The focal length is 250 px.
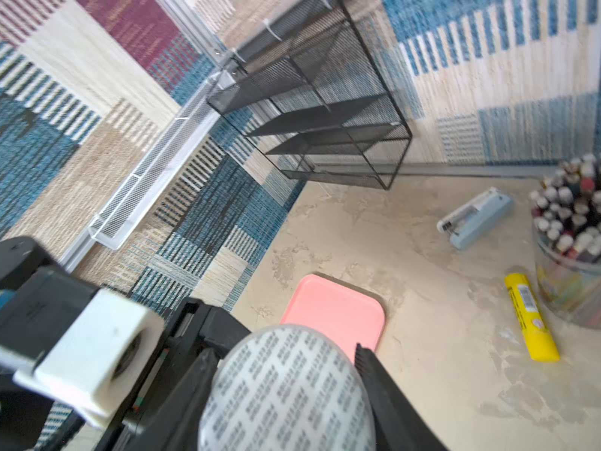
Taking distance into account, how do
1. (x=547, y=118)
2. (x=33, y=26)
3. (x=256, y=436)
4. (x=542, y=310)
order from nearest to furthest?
1. (x=256, y=436)
2. (x=542, y=310)
3. (x=547, y=118)
4. (x=33, y=26)

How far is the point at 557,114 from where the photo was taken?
0.39m

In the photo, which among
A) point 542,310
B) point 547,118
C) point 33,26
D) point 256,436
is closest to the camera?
point 256,436

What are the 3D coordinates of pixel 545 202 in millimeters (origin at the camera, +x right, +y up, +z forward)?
(216, 20, 237)

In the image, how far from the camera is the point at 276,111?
693 millimetres

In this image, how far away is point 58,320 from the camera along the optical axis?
0.291 feet

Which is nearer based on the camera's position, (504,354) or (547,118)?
(504,354)

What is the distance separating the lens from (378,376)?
8.0 cm

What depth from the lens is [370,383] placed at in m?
0.08

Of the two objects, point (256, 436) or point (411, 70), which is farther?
point (411, 70)

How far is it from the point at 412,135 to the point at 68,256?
2.473ft

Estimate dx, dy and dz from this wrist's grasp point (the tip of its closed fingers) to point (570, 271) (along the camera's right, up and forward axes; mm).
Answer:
(259, 9, 160)

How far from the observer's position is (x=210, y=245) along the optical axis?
0.73 metres

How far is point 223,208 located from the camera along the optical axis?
736 millimetres

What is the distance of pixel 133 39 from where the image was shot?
1.754 ft

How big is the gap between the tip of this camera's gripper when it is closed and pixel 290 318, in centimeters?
50.4

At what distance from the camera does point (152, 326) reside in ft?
0.35

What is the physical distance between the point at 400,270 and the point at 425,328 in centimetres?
10.5

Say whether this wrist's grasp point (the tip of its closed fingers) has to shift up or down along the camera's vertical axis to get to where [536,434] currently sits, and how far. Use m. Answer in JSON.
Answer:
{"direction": "down", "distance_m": 0.165}

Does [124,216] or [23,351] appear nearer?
[23,351]

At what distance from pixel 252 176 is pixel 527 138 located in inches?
24.63

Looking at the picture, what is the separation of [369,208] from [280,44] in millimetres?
374

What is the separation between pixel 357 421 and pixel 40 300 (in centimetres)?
12.1

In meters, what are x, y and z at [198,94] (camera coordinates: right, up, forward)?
(-0.257, 0.308, 0.619)

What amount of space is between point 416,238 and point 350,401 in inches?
18.70

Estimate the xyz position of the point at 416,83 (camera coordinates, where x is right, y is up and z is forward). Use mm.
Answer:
(203, 234, 459)

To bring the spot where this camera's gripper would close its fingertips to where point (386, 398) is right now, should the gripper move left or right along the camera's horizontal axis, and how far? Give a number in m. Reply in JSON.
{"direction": "right", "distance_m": 0.029}
